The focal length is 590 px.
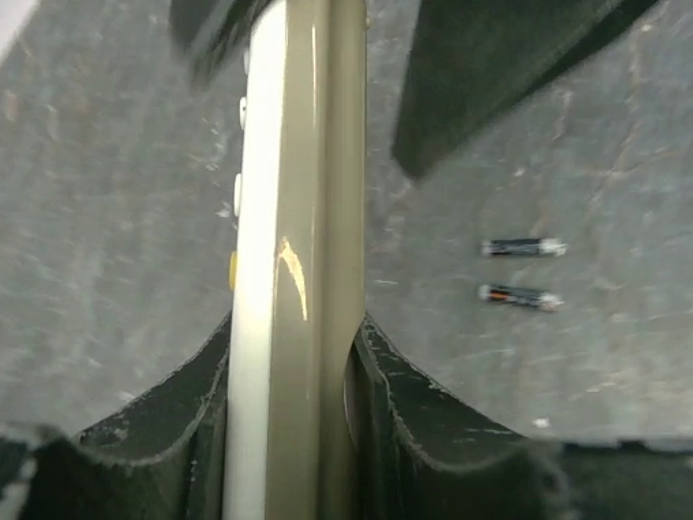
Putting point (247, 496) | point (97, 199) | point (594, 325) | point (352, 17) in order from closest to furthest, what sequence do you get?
1. point (247, 496)
2. point (352, 17)
3. point (594, 325)
4. point (97, 199)

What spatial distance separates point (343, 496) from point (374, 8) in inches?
16.49

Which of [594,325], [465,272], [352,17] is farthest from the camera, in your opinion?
[465,272]

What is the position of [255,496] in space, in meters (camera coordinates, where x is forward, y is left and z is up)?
(0.086, 0.014, -0.035)

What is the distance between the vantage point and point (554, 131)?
1.222ft

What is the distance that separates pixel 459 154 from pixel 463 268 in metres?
0.077

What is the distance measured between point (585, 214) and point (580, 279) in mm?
39

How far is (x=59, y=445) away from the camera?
3.9 centimetres

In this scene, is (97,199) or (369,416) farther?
(97,199)

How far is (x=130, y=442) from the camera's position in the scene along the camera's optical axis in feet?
0.230

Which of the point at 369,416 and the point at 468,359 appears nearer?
the point at 369,416

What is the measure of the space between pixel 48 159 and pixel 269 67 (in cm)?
46.9

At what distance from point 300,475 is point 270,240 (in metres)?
0.036

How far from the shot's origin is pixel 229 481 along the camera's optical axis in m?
0.091

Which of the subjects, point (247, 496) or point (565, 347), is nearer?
point (247, 496)

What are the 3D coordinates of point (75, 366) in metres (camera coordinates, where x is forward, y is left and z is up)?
(0.417, 0.198, -0.078)

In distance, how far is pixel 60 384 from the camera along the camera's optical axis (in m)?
0.416

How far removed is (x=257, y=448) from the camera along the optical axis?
8.8 centimetres

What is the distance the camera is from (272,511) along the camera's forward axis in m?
0.086

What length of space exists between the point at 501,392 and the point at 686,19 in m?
0.258

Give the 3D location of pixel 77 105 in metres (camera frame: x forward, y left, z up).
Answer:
(0.508, 0.242, 0.138)

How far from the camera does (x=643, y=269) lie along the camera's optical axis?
0.332 m

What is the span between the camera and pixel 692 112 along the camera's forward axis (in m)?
0.353
